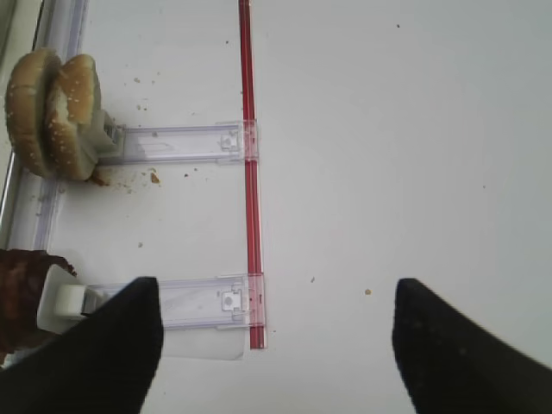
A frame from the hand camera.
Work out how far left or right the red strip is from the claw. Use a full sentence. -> To be in line with the red strip, the fingertips should slide 2.0cm to the left.
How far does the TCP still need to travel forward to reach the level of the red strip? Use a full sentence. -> The along-axis distance from the fingertips to the red strip works out to 22.7cm.
